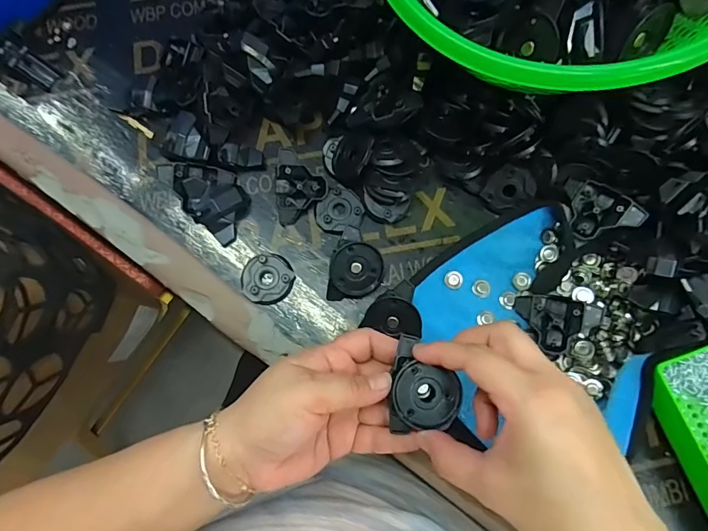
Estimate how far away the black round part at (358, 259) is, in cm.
35.5
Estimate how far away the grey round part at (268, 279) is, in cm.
36.3
